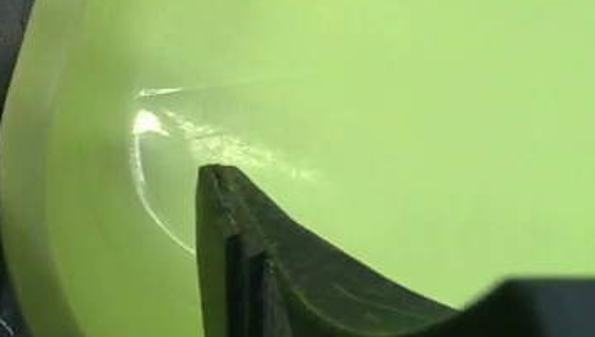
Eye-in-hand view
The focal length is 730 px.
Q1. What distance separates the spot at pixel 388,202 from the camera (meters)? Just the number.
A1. 0.228

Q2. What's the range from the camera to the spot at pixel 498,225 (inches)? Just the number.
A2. 9.6

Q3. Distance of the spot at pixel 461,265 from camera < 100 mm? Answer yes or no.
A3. No

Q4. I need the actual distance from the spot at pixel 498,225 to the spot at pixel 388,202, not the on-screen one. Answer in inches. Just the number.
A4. 1.5

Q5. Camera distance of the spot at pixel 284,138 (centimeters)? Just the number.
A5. 21.3

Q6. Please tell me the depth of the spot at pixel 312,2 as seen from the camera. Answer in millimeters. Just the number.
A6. 212

